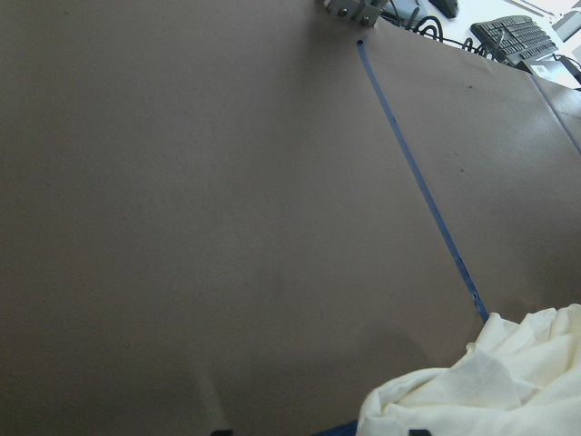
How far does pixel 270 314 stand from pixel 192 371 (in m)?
0.06

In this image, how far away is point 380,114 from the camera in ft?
1.33

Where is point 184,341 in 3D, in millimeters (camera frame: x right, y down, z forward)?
(-53, 61, 211)

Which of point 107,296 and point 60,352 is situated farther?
point 107,296

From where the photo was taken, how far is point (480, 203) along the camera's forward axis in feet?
1.35

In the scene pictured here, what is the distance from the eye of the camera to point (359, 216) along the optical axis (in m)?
0.32

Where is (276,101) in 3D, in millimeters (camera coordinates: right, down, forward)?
(-12, -95, 338)

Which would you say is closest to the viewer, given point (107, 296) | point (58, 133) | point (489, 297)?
point (107, 296)

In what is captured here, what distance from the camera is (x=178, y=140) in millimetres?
271

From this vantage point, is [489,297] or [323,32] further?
[323,32]

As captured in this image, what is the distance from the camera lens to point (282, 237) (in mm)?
273

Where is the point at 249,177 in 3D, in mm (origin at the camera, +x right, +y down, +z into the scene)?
(-28, -29, 284)

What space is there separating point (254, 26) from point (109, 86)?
162 mm

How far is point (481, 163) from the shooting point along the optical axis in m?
0.46

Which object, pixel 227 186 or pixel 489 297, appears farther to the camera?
pixel 489 297

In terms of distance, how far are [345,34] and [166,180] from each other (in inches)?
11.51

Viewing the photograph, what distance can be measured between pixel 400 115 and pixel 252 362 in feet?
0.98

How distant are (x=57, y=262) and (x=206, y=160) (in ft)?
0.36

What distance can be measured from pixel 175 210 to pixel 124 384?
3.83 inches

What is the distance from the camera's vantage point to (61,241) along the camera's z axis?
0.21m

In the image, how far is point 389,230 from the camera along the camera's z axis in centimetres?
32.7

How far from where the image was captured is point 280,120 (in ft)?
1.08

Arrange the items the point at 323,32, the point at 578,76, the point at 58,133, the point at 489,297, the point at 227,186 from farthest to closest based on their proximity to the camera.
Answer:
the point at 578,76, the point at 323,32, the point at 489,297, the point at 227,186, the point at 58,133
